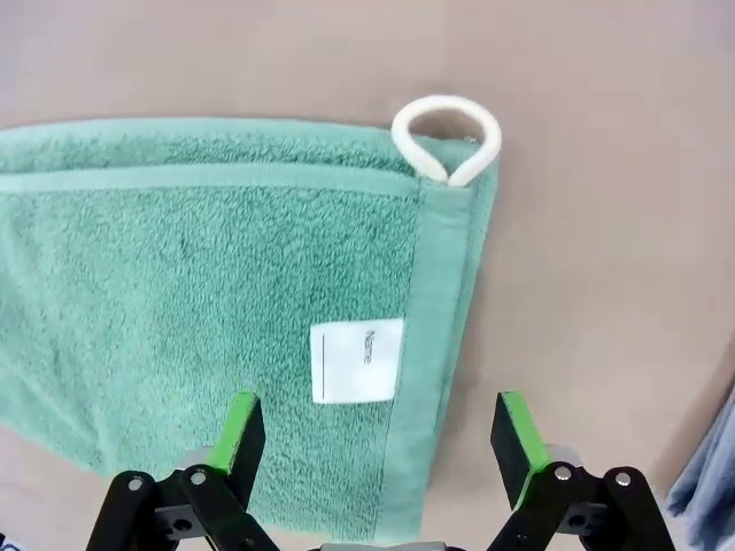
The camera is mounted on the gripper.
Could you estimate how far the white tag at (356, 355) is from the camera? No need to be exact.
15 centimetres.
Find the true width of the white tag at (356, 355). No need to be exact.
3 centimetres.
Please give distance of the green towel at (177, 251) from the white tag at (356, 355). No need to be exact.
7 centimetres.
